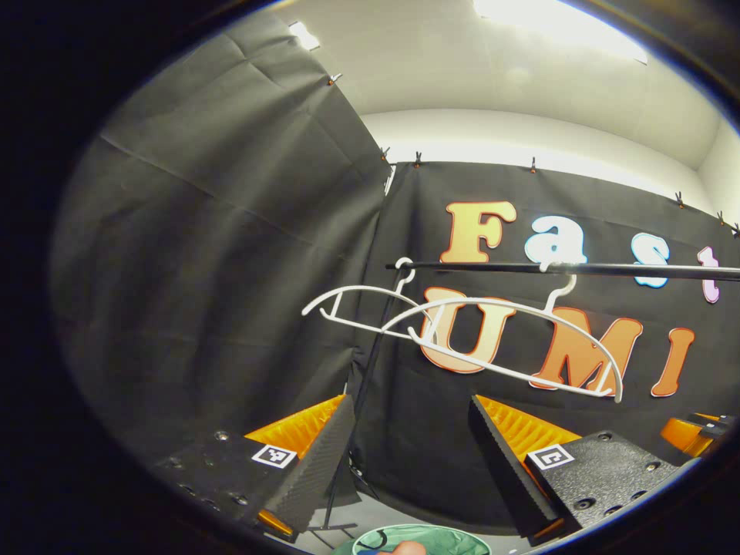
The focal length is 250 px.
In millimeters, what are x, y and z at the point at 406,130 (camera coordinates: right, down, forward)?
(260, -1509, 1848)

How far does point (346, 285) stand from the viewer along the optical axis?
3.055 ft

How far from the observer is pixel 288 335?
719 mm

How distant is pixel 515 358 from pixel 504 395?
15.1 centimetres

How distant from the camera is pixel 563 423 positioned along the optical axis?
463mm

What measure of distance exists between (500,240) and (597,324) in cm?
46.9

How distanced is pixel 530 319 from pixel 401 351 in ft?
1.514

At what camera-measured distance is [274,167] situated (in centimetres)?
58.5

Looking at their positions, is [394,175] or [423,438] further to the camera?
[394,175]

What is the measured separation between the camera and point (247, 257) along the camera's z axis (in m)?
0.579

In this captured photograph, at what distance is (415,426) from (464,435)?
0.610ft

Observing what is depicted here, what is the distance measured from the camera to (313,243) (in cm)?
78.0

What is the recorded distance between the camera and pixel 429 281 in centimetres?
82.8

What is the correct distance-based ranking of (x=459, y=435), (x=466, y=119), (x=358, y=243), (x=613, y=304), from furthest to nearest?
(x=466, y=119) → (x=358, y=243) → (x=459, y=435) → (x=613, y=304)

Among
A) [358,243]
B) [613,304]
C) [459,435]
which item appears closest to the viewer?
[613,304]

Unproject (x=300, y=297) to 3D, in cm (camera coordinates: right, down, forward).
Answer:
(-22.1, 6.8, 75.3)

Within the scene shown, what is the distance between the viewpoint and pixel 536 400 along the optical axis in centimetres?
54.8

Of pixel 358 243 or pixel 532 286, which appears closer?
pixel 532 286

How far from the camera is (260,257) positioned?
615 millimetres

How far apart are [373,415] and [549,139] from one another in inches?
89.97

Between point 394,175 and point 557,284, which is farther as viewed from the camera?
point 394,175

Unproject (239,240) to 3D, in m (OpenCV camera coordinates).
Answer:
(-0.329, -0.101, 0.548)

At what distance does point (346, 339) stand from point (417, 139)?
1837mm
